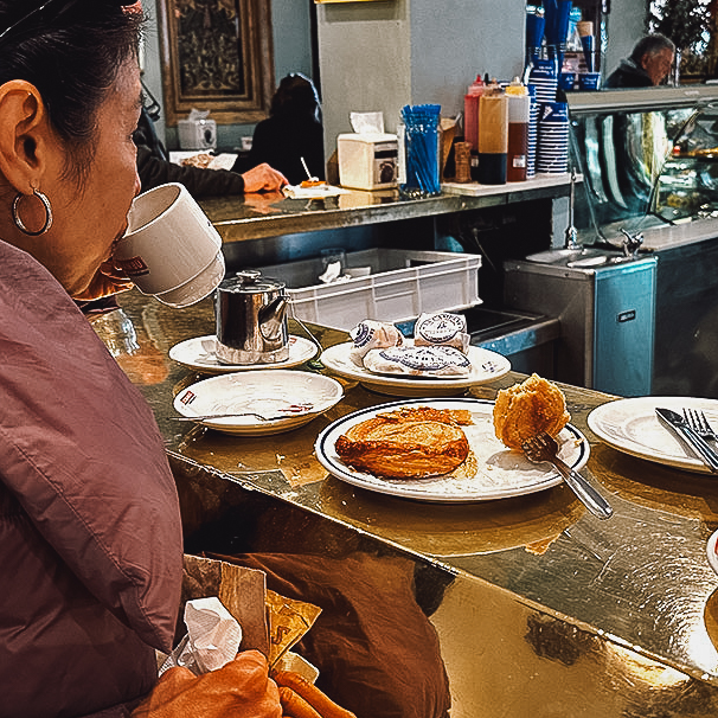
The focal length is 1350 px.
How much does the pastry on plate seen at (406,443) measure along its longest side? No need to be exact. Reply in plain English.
Somewhere around 0.10 metres.

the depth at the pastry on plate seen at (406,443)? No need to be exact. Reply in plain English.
Maybe 0.97 metres.

